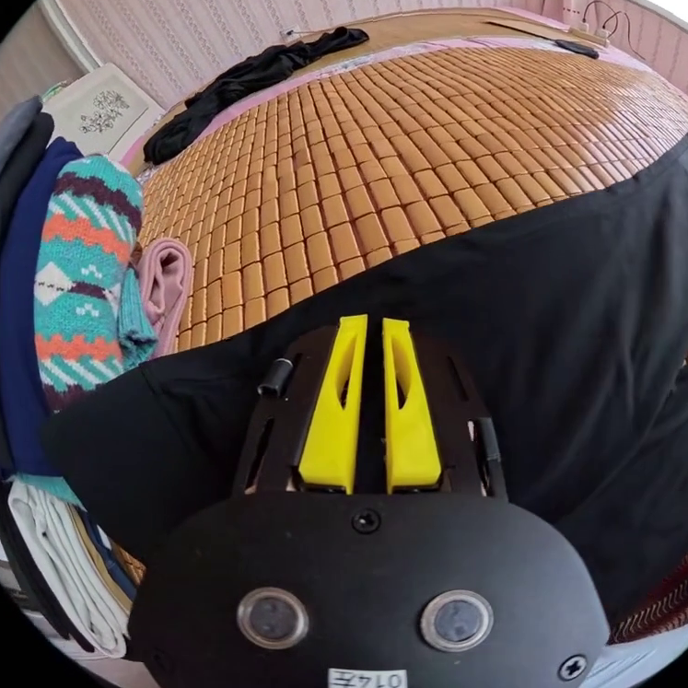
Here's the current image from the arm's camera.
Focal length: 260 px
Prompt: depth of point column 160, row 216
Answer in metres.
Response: 0.411

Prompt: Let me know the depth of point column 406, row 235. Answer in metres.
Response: 0.219

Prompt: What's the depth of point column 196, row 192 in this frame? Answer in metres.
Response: 0.386

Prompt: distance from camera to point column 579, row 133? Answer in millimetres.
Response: 182

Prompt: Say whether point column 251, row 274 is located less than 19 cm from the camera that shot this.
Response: No

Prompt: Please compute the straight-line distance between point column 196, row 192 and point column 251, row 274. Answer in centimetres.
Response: 28.9

